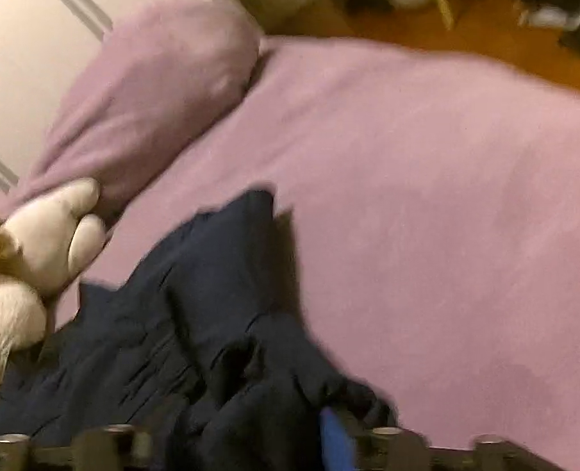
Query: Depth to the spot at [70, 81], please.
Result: 184.1 cm, roughly.
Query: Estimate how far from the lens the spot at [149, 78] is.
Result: Depth: 71.3 cm.
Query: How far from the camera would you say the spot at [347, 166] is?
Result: Approximately 40.9 cm.
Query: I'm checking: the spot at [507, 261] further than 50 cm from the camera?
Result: nope
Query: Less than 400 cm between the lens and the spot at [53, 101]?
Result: yep
